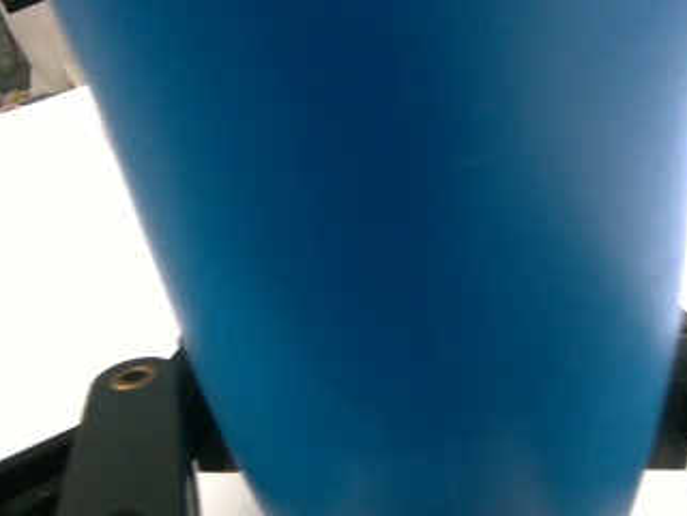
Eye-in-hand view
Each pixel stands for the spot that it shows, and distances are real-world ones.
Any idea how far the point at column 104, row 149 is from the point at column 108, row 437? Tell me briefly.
Close to 318 millimeters.

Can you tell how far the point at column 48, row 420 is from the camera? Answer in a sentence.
It's about 147 millimeters away.

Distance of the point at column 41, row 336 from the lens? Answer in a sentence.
I'd say 181 millimeters.

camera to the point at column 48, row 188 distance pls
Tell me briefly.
Estimated at 294 millimeters.

